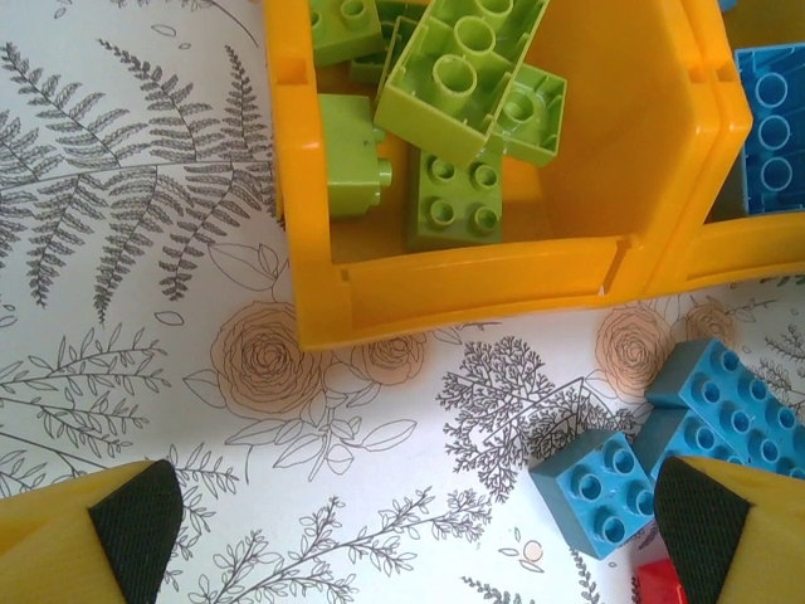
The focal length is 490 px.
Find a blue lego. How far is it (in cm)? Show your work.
Location: (594, 485)
Endpoints: (553, 518), (642, 468)
Apparent size = sqrt((642 - 553)^2 + (518 - 468)^2) = 102 px
Real size: about 3.6 cm
Distance = focal length * real size / apparent size = 490 * 3.6 / 102 = 17.3 cm
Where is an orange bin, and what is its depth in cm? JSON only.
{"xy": [599, 223], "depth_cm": 17.5}
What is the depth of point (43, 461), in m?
0.145
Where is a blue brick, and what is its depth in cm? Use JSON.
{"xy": [677, 433], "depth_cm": 18.0}
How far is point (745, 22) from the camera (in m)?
0.240
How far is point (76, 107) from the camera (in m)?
0.169
